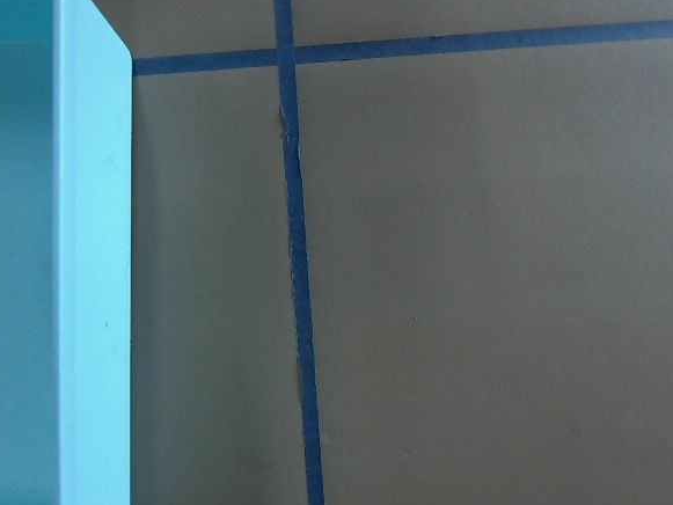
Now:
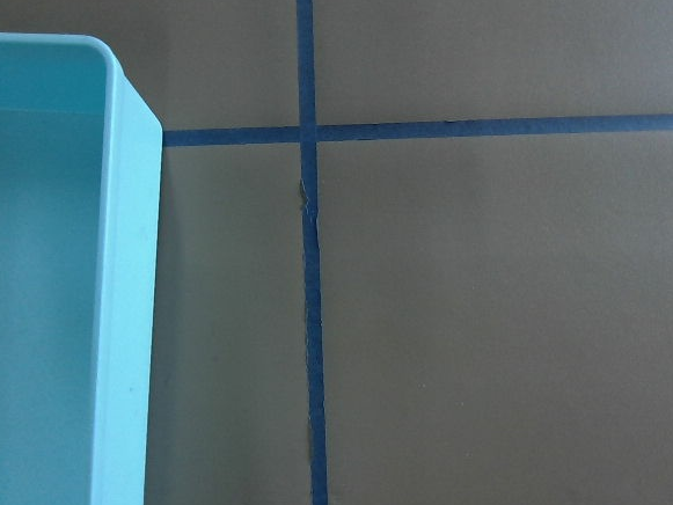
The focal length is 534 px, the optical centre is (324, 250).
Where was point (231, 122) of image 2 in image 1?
[203, 46]
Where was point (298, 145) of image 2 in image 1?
[275, 68]
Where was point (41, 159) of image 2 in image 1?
[5, 93]
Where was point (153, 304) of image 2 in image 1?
[131, 242]
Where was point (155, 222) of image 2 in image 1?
[128, 155]
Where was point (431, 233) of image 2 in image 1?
[420, 157]
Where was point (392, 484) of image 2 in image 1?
[386, 421]
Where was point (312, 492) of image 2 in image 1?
[303, 431]
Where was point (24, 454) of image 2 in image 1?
[6, 401]
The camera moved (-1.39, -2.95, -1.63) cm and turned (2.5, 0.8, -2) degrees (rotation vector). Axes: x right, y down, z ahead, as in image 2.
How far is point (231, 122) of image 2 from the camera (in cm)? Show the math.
Match in image 1: (203, 46)
Lens distortion: small
With the camera's turn undone = (203, 46) rotated by (-2.5, -0.8, 2) degrees = (204, 68)
Parallax in y = 68 − 122 = -54 px
Pixels from centre = 68 − 250 = -182 px
Depth = (focal length × move down − pixels from centre × move ahead) ÷ parallax = (534 × (-2.95) − (-182) × (-1.63)) ÷ (-54) = (-1575.3 − 296.66) ÷ (-54) = -1871.96 ÷ (-54) = 34.7 cm
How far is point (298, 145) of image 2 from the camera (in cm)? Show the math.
Match in image 1: (275, 68)
Lens distortion: small
With the camera's turn undone = (275, 68) rotated by (-2.5, -0.8, 2) degrees = (274, 92)
Parallax in y = 92 − 145 = -53 px
Pixels from centre = 92 − 250 = -158 px
Depth = (focal length × move down − pixels from centre × move ahead) ÷ parallax = (534 × (-2.95) − (-158) × (-1.63)) ÷ (-53) = (-1575.3 − 257.54) ÷ (-53) = -1832.84 ÷ (-53) = 34.6 cm
